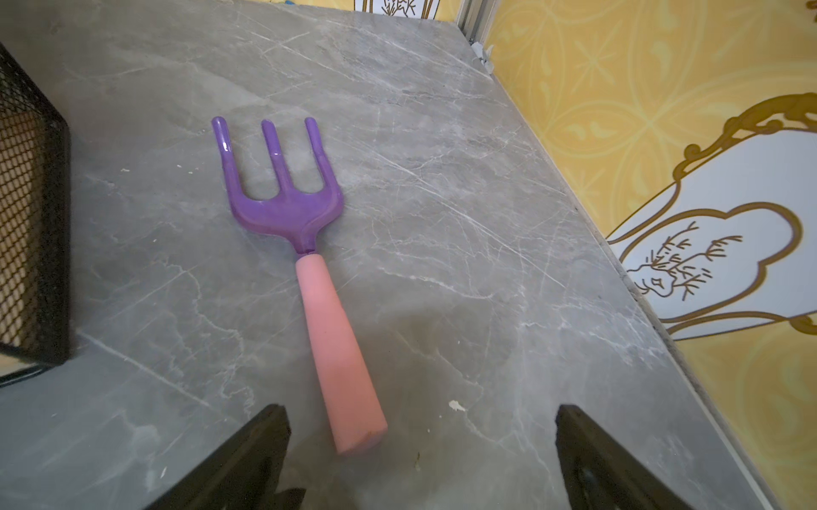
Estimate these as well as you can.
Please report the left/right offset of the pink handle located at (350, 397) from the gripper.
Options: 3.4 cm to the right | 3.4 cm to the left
3.4 cm to the left
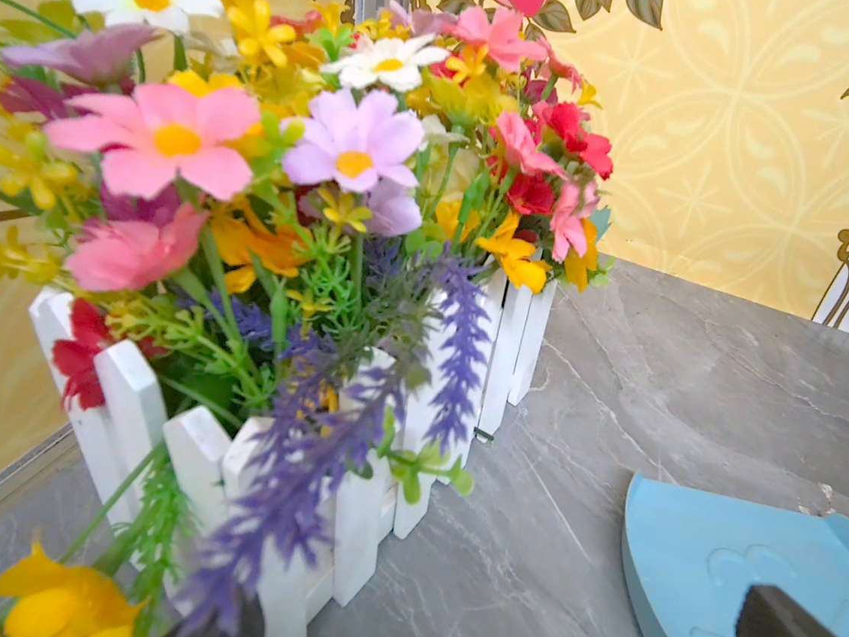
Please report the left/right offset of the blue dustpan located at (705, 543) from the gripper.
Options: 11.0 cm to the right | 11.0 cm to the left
11.0 cm to the right
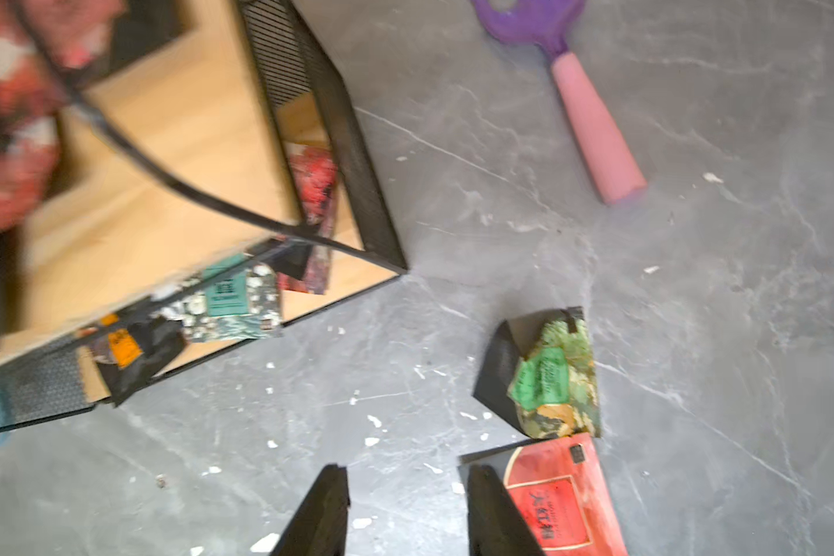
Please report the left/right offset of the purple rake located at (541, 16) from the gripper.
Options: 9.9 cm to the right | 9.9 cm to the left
9.9 cm to the right
